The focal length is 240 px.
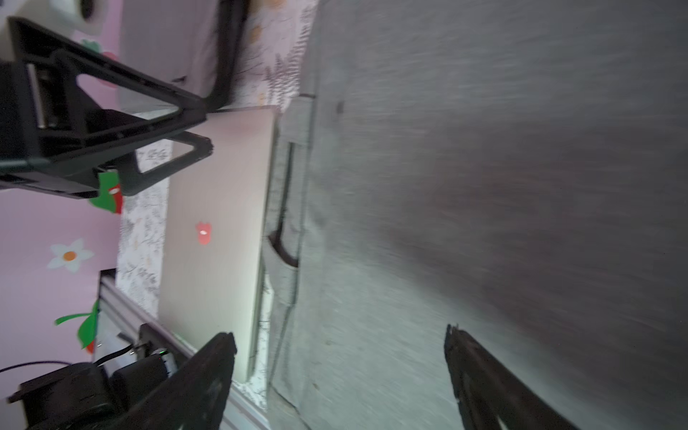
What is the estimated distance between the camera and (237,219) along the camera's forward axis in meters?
0.310

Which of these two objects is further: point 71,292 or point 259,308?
point 71,292

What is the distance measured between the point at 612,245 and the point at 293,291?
0.200 m

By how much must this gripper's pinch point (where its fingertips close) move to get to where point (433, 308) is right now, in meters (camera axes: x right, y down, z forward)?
(0.051, -0.001, 0.037)

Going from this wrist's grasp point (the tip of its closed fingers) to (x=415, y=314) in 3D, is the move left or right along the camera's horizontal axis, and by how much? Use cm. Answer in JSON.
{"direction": "right", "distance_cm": 4.3}

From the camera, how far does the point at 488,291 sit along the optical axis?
0.385 feet

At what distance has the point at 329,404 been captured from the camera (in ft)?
0.570

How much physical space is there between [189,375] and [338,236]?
4.32 inches

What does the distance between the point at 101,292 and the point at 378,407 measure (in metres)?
0.676

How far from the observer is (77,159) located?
0.436 feet

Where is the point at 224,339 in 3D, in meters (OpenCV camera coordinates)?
(-0.042, 0.044, 0.089)

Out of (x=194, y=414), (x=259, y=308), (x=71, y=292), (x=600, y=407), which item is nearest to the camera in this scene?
(x=194, y=414)

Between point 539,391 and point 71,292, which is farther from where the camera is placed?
point 71,292

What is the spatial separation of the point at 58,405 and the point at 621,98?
0.496m

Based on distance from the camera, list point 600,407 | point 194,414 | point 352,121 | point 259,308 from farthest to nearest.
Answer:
point 259,308 > point 352,121 > point 600,407 > point 194,414

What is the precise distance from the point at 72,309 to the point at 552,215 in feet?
2.608

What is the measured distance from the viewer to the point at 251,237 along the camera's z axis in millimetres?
297

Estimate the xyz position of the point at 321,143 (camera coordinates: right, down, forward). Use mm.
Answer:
(-14, -49, 184)

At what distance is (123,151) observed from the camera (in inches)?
5.76

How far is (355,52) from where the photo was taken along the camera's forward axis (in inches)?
6.32

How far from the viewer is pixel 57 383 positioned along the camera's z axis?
26.8 cm

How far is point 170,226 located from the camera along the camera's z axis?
1.287ft

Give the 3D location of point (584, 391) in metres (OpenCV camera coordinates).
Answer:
(0.101, 0.069, 0.100)

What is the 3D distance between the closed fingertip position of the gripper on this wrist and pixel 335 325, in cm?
7.9

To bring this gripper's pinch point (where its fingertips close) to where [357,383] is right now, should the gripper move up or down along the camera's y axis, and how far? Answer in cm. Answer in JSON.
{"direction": "down", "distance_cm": 5.5}

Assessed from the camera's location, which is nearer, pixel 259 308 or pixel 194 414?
pixel 194 414

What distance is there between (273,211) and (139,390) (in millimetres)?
293
